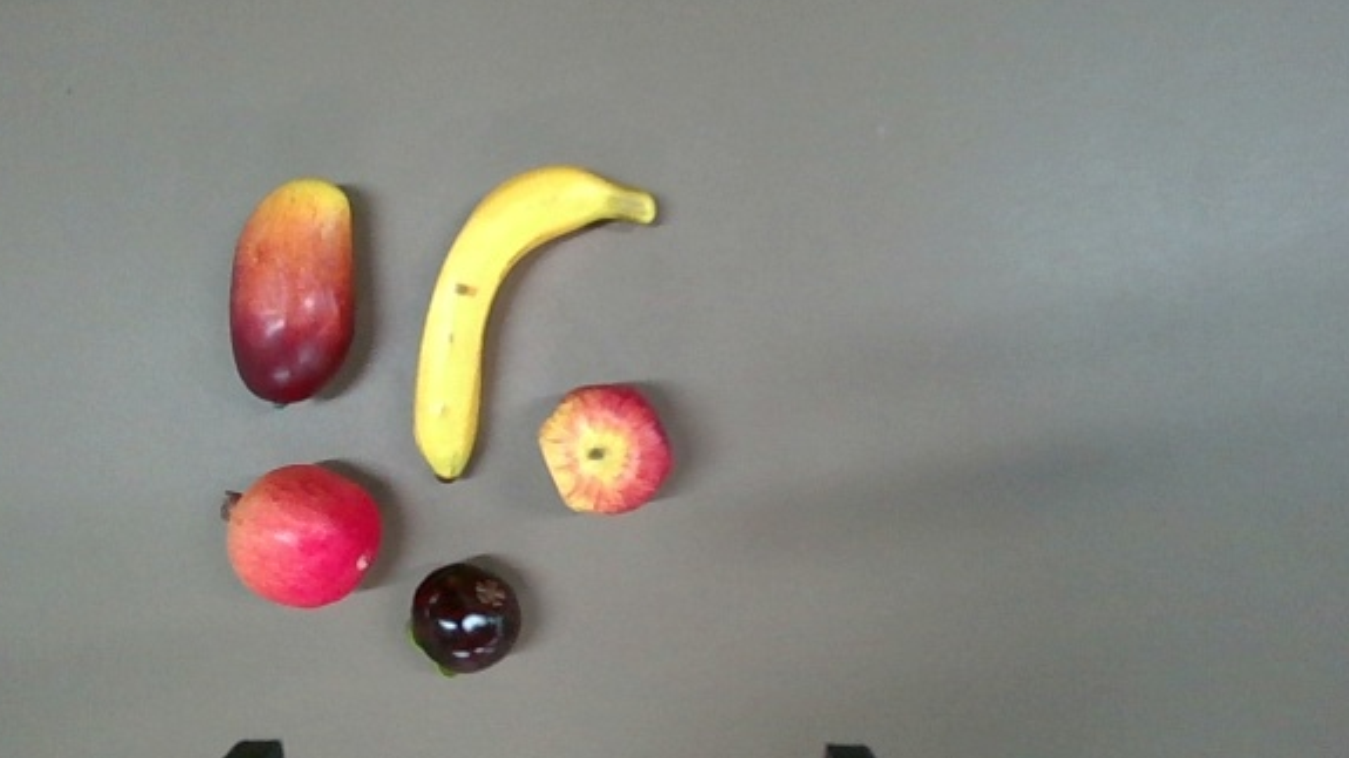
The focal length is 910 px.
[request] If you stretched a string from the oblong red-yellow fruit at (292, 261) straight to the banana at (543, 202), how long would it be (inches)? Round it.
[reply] 5 inches
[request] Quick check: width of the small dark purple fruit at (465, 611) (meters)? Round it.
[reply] 0.06 meters
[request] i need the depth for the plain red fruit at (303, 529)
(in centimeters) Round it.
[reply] 47 centimeters
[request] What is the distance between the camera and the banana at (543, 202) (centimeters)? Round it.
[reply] 48 centimeters
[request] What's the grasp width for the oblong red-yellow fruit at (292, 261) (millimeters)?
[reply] 62 millimeters
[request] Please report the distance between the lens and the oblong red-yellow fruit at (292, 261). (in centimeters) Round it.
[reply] 47 centimeters
